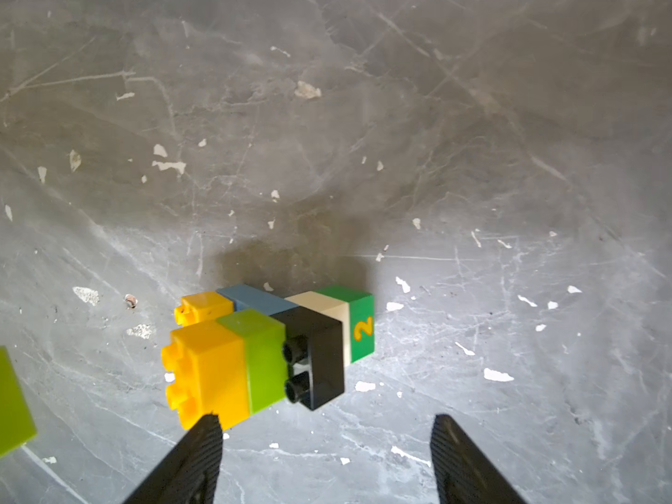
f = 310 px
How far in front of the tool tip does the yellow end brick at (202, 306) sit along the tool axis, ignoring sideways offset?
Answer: Approximately 0.072 m.
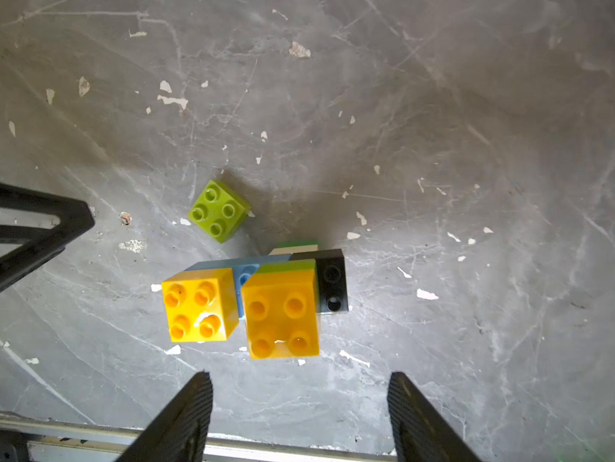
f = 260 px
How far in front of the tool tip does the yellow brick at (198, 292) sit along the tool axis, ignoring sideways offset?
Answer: Approximately 0.040 m.
